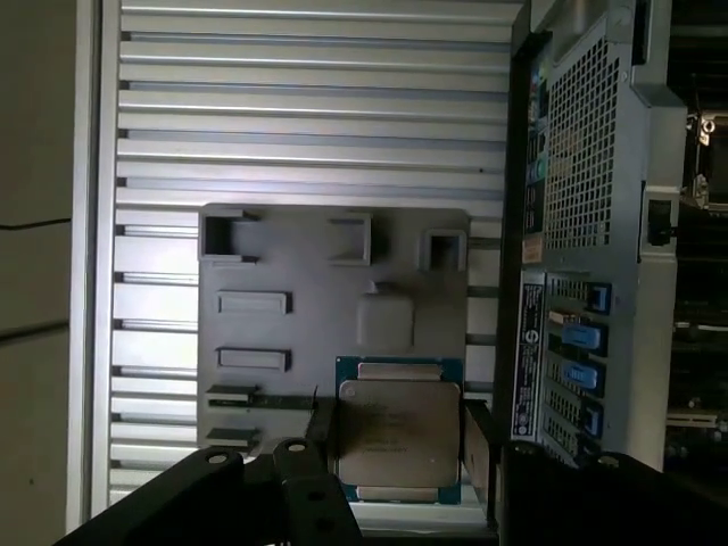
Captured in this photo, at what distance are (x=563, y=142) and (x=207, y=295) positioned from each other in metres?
0.28

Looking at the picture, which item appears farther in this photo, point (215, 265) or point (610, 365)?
point (215, 265)

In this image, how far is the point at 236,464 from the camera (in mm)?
102

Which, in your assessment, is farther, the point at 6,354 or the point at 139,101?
the point at 6,354

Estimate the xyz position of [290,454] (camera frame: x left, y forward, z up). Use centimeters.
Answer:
(1.8, 11.0, -4.3)

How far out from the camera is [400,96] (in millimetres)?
364

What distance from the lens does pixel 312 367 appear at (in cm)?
36.7

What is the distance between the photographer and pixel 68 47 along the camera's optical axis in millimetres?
1200

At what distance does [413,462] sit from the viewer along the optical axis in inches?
6.22

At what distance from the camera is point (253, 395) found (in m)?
0.36

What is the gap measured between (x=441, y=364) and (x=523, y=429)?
227 millimetres

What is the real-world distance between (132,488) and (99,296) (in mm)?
167

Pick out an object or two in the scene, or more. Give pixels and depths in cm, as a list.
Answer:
- cpu [398,427]: 15.8 cm

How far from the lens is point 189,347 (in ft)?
1.23

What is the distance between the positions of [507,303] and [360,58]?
230 millimetres

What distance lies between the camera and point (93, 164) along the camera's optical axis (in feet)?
1.23

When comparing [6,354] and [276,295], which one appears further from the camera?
[6,354]

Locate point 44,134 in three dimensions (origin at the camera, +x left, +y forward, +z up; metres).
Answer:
(0.869, 1.206, 0.390)
